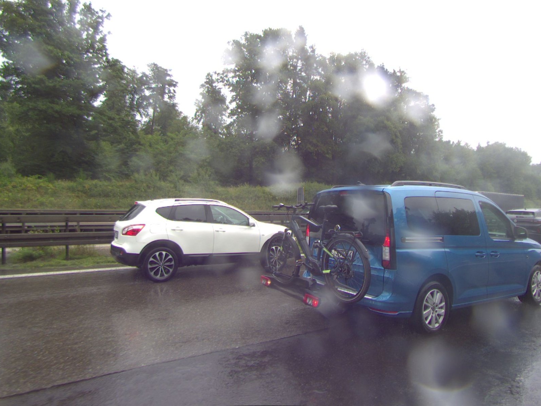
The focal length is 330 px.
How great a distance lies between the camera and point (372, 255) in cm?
368

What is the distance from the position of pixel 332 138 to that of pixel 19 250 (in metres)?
53.9

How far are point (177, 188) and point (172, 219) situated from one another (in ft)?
103

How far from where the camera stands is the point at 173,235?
21.6 feet

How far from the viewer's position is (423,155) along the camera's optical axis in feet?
238

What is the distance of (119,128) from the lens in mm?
37431

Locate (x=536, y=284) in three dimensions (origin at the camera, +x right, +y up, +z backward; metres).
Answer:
(4.35, -1.28, -5.45)

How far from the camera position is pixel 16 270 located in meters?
8.28

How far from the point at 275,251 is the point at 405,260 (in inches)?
62.4

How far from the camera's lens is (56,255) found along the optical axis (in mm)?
8585

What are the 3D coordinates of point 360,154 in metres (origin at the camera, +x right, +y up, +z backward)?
(16.01, 8.26, -59.39)

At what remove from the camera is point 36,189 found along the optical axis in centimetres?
3042

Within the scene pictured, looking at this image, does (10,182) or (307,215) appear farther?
(10,182)

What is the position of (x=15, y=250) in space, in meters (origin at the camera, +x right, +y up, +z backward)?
(-6.48, -1.17, -8.42)

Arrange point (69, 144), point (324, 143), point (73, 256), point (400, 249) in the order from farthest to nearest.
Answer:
point (324, 143), point (69, 144), point (73, 256), point (400, 249)

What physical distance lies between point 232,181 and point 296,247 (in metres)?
47.8

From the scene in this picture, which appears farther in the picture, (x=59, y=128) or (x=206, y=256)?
(x=59, y=128)

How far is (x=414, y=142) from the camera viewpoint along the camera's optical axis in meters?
71.6

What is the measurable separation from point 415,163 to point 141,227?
72.3 metres

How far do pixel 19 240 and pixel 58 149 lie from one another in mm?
37975

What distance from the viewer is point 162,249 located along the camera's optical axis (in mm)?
6494

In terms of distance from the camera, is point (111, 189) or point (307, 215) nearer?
point (307, 215)

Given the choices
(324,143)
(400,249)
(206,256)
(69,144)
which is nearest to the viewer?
(400,249)
